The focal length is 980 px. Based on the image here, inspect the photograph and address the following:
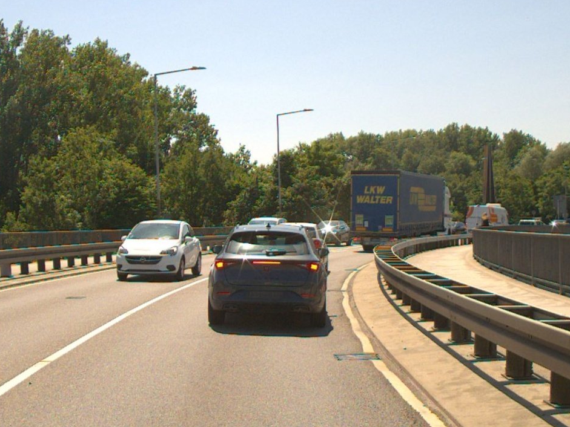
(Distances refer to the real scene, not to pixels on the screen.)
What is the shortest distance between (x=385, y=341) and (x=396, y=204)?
37.8 metres

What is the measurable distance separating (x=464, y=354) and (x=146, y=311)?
726cm

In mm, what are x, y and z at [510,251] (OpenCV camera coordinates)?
(5140, 825, 22779)

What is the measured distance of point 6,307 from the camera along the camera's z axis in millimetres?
16655

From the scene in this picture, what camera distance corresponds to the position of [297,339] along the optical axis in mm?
12701

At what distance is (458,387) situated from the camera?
8.57 meters

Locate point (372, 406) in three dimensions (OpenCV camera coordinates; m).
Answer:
(0.73, 1.53, 8.24)

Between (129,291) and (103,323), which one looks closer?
(103,323)

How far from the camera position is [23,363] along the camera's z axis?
10138mm

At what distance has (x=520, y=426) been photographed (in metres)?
6.92

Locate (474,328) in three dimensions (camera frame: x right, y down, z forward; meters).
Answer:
(1.77, 1.02, 9.31)

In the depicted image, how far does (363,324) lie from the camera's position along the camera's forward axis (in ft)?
47.7

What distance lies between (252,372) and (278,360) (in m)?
1.16

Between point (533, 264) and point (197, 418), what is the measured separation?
1369cm

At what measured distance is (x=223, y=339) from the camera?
1254 cm

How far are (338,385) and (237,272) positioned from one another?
428 centimetres

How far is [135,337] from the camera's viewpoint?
41.6 ft

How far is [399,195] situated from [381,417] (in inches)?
1674

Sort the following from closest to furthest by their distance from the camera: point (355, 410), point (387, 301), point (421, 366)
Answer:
point (355, 410) → point (421, 366) → point (387, 301)

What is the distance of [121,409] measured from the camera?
7.80m

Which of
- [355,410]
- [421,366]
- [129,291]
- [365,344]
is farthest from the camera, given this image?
[129,291]

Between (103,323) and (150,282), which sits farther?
(150,282)

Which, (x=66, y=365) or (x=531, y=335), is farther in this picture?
(x=66, y=365)
